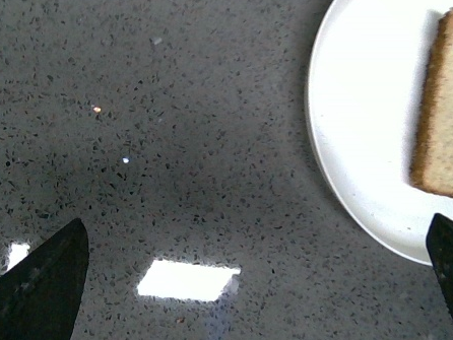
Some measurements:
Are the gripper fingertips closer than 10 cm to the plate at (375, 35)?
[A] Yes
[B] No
B

